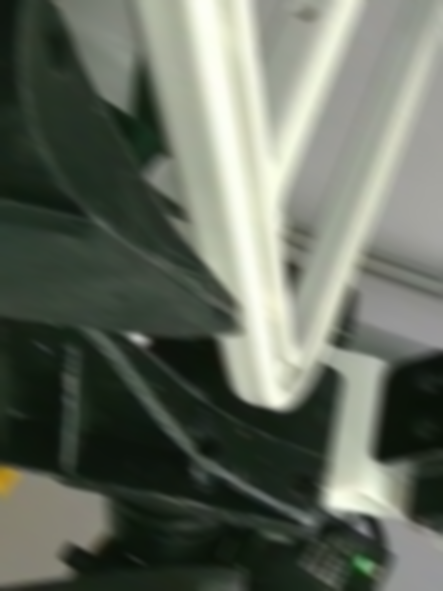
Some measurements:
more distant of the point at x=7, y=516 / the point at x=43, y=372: point at x=7, y=516
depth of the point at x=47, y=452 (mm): 257
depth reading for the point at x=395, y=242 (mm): 1236
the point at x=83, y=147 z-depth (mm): 87
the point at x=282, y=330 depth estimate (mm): 265
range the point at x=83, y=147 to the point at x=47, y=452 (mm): 184
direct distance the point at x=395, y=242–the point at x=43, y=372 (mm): 1041
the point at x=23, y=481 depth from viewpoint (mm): 1069
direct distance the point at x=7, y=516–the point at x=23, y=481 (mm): 50
